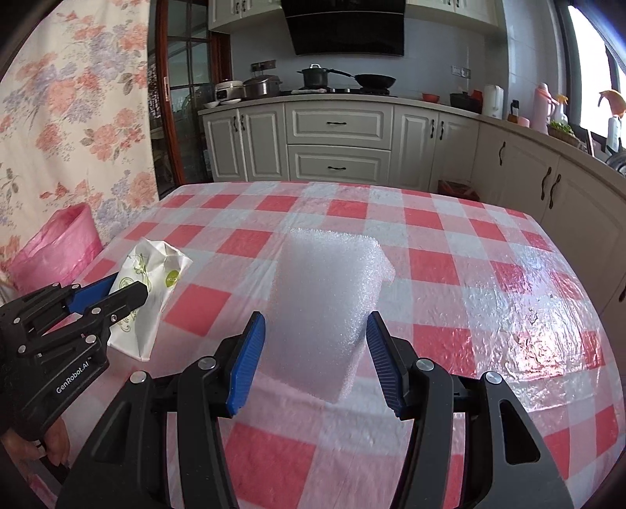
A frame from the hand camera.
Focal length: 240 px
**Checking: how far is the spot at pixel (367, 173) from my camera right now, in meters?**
1.58m

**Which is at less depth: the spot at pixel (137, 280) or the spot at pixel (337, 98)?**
the spot at pixel (137, 280)

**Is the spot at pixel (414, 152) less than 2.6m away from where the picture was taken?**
yep

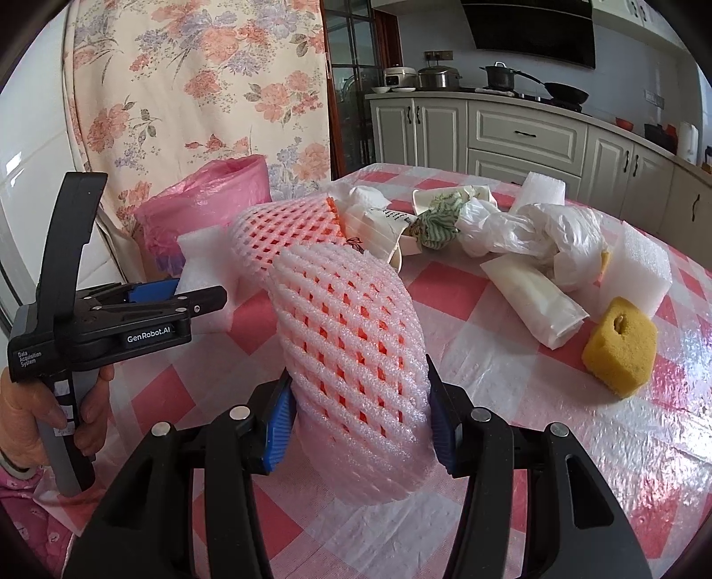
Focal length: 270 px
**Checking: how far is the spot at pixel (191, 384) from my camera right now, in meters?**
0.17m

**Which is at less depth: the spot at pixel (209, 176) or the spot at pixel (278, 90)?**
the spot at pixel (209, 176)

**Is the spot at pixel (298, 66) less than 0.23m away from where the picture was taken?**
nope

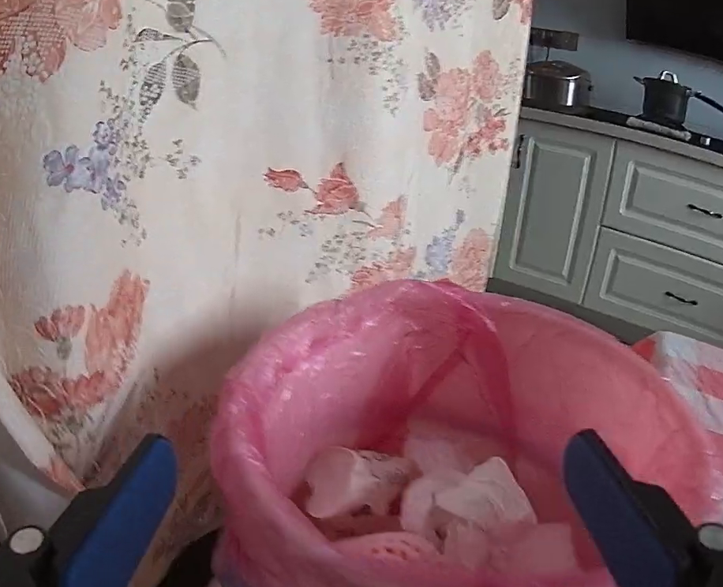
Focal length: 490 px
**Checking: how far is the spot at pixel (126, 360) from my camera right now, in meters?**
0.24m

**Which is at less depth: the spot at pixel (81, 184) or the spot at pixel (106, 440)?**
the spot at pixel (81, 184)

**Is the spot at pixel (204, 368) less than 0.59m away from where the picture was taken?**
yep

